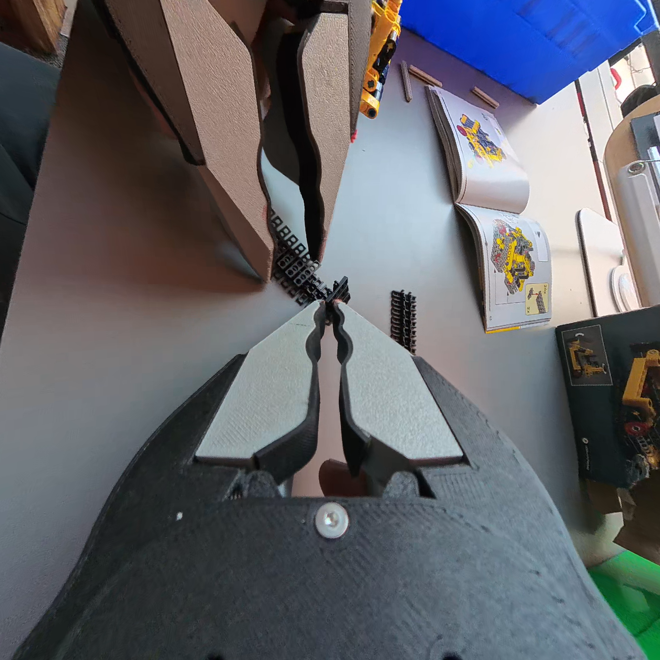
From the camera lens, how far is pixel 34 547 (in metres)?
0.101

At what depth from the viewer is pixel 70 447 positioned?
0.361 feet

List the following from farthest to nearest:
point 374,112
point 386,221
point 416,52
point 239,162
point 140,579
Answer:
point 416,52 > point 386,221 > point 374,112 > point 239,162 > point 140,579

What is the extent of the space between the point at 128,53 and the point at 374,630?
140 mm

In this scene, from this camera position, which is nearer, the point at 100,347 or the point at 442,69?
the point at 100,347

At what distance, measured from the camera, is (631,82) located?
256.4 cm

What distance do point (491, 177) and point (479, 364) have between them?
0.572ft

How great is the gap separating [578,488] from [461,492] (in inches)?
11.47

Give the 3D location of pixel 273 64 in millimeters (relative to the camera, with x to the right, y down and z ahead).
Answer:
(-25, -117, 122)

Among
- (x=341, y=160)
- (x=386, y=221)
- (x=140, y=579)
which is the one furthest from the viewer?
(x=386, y=221)

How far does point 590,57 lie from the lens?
0.997ft

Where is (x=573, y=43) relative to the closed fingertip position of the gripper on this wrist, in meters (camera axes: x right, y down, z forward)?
(0.252, -0.283, 0.134)

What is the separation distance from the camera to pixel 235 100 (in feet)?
0.316

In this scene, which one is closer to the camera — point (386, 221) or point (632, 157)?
point (386, 221)

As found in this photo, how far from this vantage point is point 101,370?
0.119 m

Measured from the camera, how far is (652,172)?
259mm

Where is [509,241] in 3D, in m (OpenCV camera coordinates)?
(0.159, -0.079, 0.245)

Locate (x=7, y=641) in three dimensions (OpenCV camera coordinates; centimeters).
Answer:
(-10.9, 10.5, 9.4)

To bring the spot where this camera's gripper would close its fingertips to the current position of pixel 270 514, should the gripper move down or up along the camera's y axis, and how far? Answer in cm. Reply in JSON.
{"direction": "down", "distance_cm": 4.8}

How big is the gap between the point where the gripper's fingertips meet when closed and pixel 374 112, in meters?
0.130

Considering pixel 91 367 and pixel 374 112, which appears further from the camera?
pixel 374 112

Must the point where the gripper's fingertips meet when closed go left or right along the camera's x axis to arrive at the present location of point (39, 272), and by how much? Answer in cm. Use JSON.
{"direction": "left", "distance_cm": 12.1}

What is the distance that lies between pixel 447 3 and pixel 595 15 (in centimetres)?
14.8

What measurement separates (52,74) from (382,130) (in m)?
0.330

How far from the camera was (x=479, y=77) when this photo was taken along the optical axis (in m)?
0.313

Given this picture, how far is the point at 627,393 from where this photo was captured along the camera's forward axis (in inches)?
8.82
